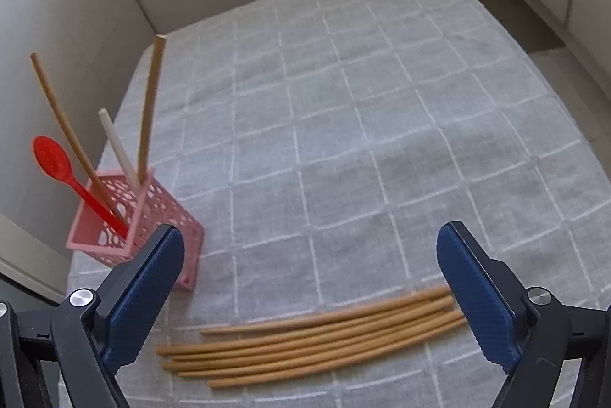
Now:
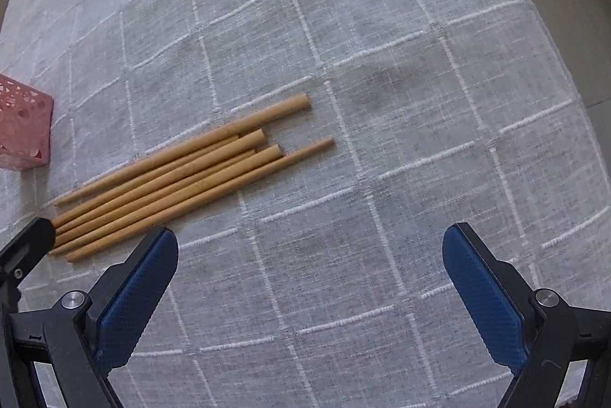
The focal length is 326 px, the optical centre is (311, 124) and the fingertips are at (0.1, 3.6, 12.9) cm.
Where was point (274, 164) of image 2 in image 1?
[457, 322]
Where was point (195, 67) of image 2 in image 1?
[387, 241]
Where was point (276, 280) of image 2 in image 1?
[449, 405]
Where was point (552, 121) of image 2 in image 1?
out of view
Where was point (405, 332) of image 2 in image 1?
out of view
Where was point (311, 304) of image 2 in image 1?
out of view
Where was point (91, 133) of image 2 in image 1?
[262, 277]
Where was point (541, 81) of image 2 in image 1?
out of view
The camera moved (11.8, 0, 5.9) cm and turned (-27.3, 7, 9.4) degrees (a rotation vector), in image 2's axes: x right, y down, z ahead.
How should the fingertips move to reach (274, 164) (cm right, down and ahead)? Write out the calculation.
Match in image 1: (457, 322)
Lens distortion: too large to triangulate
Estimated depth ~ 18.4 cm
Right of the camera = (x - centre x) * depth / focal length = (274 - 311) * 18.4 / 326 = -2.1 cm
Down from the camera = (y - centre y) * depth / focal length = (164 - 124) * 18.4 / 326 = 2.3 cm
Offset = (right, down, depth) - fingertips = (-2.1, 2.3, 18.4) - (0.1, 3.6, 12.9) = (-2.2, -1.3, 5.5) cm
Would the fingertips close on that exact spot? no
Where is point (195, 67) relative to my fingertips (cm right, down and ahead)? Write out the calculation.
Match in image 1: (387, 241)
Lens distortion: too large to triangulate
Estimated depth ~ 21.6 cm
Right of the camera ~ -8.2 cm
Down from the camera ~ -4.0 cm
Offset = (right, down, depth) - fingertips = (-8.2, -4.0, 21.6) - (0.1, 3.6, 12.9) = (-8.3, -7.6, 8.7) cm
Would the fingertips close on that exact spot? no
